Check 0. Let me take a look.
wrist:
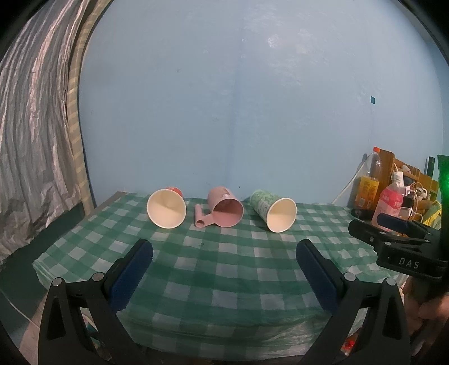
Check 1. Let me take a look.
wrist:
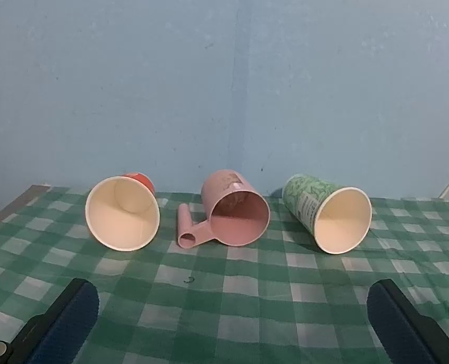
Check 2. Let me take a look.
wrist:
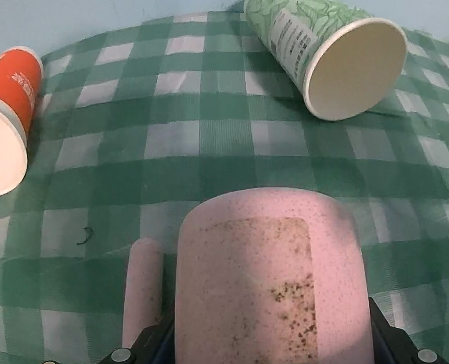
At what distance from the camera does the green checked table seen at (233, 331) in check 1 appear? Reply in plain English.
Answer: The green checked table seen at (233, 331) in check 1 lies at roughly 0.26 meters from the camera.
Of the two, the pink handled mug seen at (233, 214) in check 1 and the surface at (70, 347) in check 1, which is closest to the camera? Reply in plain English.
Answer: Comparing the pink handled mug seen at (233, 214) in check 1 with the surface at (70, 347) in check 1, the nearer to the camera is the surface at (70, 347) in check 1.
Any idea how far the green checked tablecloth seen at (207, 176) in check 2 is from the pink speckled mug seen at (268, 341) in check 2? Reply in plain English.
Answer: In the real scene, the green checked tablecloth seen at (207, 176) in check 2 and the pink speckled mug seen at (268, 341) in check 2 are separated by 0.12 meters, point to point.
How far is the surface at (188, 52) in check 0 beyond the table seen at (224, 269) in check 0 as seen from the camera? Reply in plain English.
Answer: The distance from the camera to the surface at (188, 52) in check 0 minus the distance to the table seen at (224, 269) in check 0 comes out to 0.12 meters.
